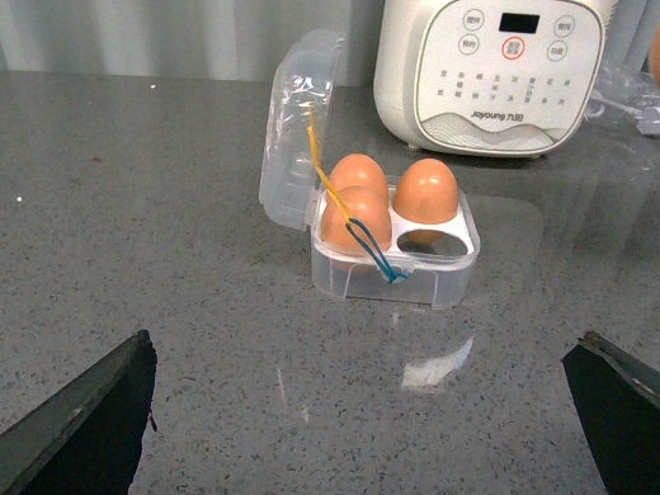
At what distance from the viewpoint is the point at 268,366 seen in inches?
10.22

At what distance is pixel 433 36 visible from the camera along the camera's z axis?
1.392 ft

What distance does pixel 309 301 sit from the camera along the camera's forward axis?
305mm

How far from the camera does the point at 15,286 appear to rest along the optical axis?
300 mm

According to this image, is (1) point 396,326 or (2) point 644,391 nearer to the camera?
(2) point 644,391

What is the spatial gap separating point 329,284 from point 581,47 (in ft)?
1.000

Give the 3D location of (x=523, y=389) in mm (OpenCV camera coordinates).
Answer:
(98, 72, 259)

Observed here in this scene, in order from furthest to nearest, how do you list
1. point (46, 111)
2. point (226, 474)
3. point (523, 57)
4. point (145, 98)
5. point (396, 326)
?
point (145, 98) > point (46, 111) > point (523, 57) > point (396, 326) > point (226, 474)

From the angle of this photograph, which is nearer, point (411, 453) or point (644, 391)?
point (644, 391)

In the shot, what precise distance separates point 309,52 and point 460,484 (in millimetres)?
213

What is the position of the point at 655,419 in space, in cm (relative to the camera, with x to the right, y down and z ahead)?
(5.1, 2.7, 8.0)

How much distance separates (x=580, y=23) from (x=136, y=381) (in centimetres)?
45.1

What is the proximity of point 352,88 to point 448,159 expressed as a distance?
0.886 feet

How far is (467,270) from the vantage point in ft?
0.975

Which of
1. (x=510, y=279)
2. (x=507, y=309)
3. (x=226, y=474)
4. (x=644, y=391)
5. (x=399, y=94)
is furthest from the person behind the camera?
(x=399, y=94)

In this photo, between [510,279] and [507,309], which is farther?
[510,279]

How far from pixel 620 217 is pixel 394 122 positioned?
0.218m

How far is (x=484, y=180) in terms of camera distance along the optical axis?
1.546ft

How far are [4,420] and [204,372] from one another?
0.090m

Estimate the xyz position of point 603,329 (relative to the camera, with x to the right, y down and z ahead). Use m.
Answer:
(0.162, 0.049, 0.304)

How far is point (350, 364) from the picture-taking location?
0.265m

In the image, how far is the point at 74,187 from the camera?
41.4 cm

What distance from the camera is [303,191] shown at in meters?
0.285
